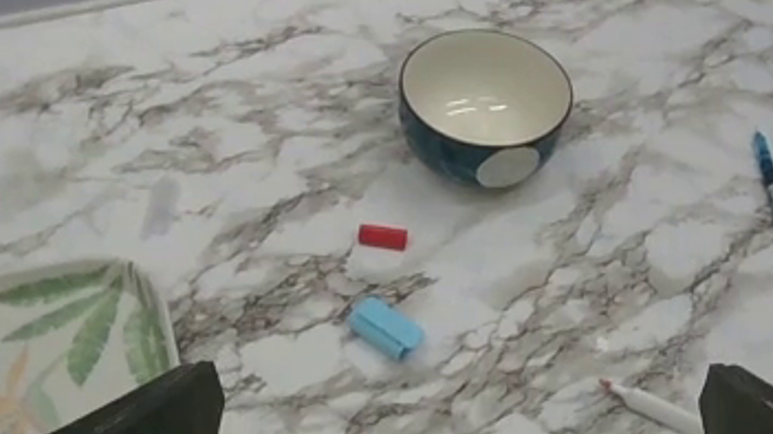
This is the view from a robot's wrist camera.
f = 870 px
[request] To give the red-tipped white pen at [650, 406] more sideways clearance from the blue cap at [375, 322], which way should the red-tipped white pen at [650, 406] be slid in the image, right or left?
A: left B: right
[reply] B
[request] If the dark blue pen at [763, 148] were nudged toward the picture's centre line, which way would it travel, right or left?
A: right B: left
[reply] B
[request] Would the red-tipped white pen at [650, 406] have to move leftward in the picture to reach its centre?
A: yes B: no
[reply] A
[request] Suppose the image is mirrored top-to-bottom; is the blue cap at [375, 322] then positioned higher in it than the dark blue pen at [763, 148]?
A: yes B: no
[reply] A
